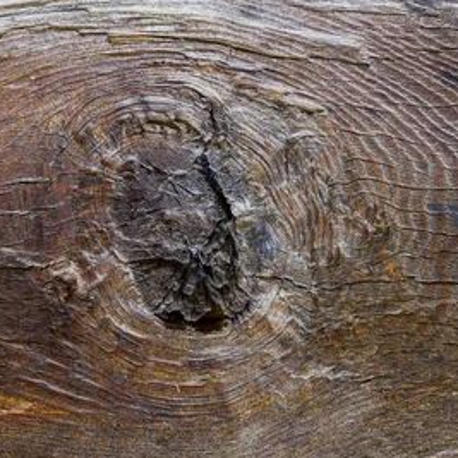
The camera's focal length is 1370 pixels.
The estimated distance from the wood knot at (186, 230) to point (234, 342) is 1.3 inches.
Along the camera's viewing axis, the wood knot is 14.7 inches out.
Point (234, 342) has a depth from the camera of 14.9 inches.
